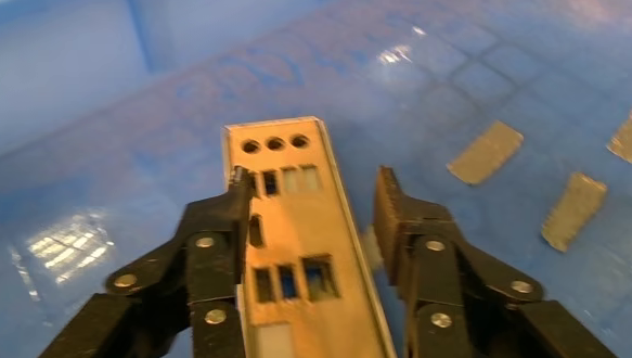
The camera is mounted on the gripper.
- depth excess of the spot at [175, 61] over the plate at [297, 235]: 77 mm.
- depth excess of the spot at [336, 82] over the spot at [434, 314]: 153 mm.
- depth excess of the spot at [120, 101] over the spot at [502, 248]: 51 mm.
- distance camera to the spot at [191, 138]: 222 mm.
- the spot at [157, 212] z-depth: 194 mm.
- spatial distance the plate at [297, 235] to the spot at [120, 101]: 129 mm.
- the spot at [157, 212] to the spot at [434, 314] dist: 134 mm.
